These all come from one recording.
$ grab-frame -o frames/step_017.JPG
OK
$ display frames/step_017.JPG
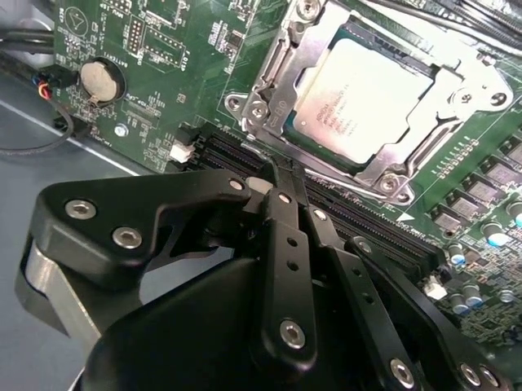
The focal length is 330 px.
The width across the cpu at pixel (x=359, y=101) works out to 0.045 m.
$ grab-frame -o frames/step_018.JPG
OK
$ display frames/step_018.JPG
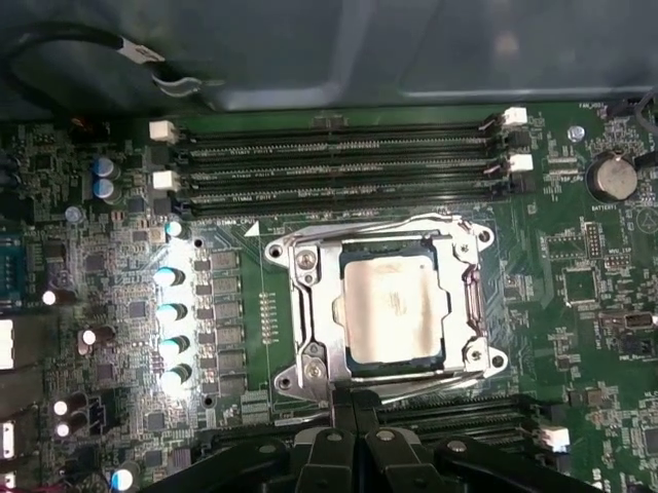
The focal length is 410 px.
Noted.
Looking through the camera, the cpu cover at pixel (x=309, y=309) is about 0.171 m away.
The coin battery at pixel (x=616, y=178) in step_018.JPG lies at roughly 0.188 m from the camera.
